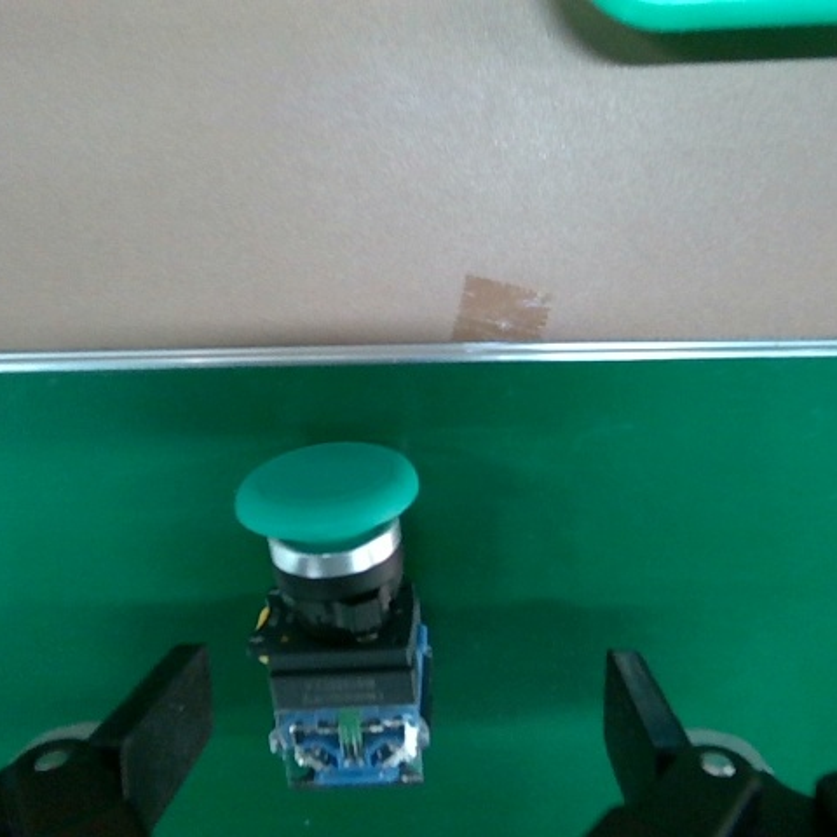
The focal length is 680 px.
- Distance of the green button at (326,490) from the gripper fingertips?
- roughly 5.2 centimeters
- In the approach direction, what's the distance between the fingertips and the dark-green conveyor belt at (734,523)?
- roughly 0.8 centimeters
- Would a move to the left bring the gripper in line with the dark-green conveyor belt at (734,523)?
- no
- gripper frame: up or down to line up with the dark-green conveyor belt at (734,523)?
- up
